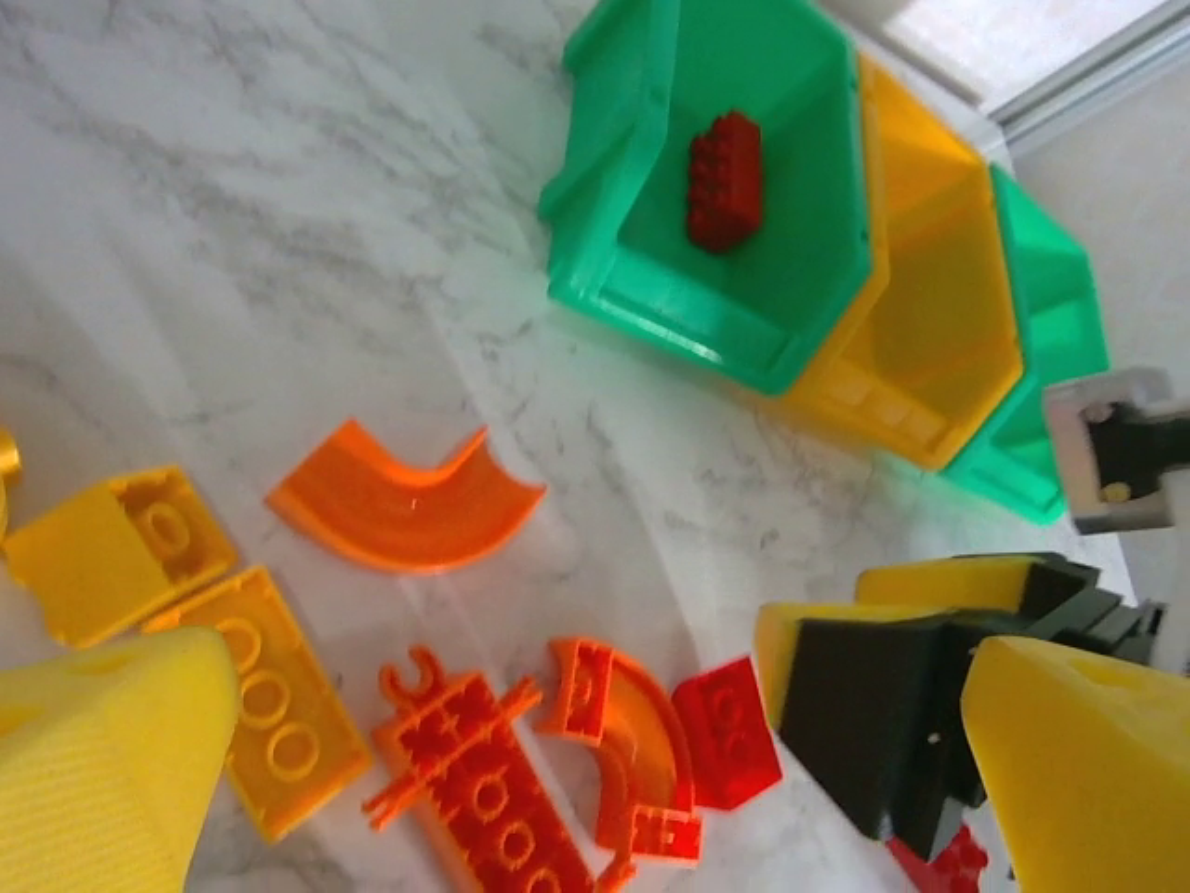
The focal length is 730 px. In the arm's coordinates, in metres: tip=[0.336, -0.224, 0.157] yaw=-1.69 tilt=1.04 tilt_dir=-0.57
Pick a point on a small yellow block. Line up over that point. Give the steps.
Small yellow block: at (300, 752)
Spot straight below the gripper: (308, 693)
Gap right in the picture ≈ 0.000 m
Gap up in the picture ≈ -0.015 m
Picture right, in the arm's axes = (cos(yaw), sin(yaw)) = (cos(-1.69), sin(-1.69)) = (-0.119, -0.993)
Picture up, in the arm's axes = (-sin(yaw), cos(yaw)) = (0.993, -0.119)
Move = gap right × picture right + gap up × picture up = 0.000 × (-0.119, -0.993) + (-0.015) × (0.993, -0.119) = (-0.015, 0.002) m
Goal = tip + move = (0.336, -0.224) + (-0.015, 0.002) = (0.321, -0.222) m
Distance to move = √((-0.015)² + 0.002²) = 0.015 m
Lined up already (within 0.02 m)? 0.015 < 0.02, so yes
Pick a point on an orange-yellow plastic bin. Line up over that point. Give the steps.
Orange-yellow plastic bin: at (915, 367)
Spot straight below the gripper: (308, 693)
Gap right in the picture ≈ 0.297 m
Gap up in the picture ≈ 0.181 m
Picture right, in the arm's axes = (cos(yaw), sin(yaw)) = (cos(-1.69), sin(-1.69)) = (-0.119, -0.993)
Picture up, in the arm's axes = (-sin(yaw), cos(yaw)) = (0.993, -0.119)
Move = gap right × picture right + gap up × picture up = 0.297 × (-0.119, -0.993) + 0.181 × (0.993, -0.119) = (0.144, -0.316) m
Goal = tip + move = (0.336, -0.224) + (0.144, -0.316) = (0.480, -0.540) m
Distance to move = √(0.144² + (-0.316)²) = 0.347 m
Lined up already (within 0.02 m)? 0.347 ≥ 0.02, so no
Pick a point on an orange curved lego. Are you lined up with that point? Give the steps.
Orange curved lego: at (391, 516)
Spot straight below the gripper: (308, 693)
Gap right in the picture ≈ 0.017 m
Gap up in the picture ≈ 0.052 m
Picture right, in the arm's axes = (cos(yaw), sin(yaw)) = (cos(-1.69), sin(-1.69)) = (-0.119, -0.993)
Picture up, in the arm's axes = (-sin(yaw), cos(yaw)) = (0.993, -0.119)
Move = gap right × picture right + gap up × picture up = 0.017 × (-0.119, -0.993) + 0.052 × (0.993, -0.119) = (0.050, -0.023) m
Goal = tip + move = (0.336, -0.224) + (0.050, -0.023) = (0.386, -0.247) m
Distance to move = √(0.050² + (-0.023)²) = 0.055 m
Lined up (within 0.02 m)? 0.055 ≥ 0.02, so no
